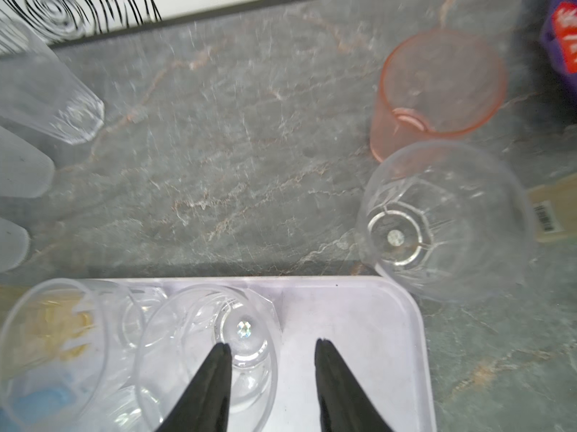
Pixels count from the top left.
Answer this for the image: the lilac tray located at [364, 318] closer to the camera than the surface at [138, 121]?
yes
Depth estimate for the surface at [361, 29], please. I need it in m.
0.270
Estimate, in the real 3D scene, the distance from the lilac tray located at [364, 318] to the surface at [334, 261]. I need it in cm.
4.9
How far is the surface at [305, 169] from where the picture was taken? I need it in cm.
24.5
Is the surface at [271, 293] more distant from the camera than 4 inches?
yes
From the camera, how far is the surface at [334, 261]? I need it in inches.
8.9
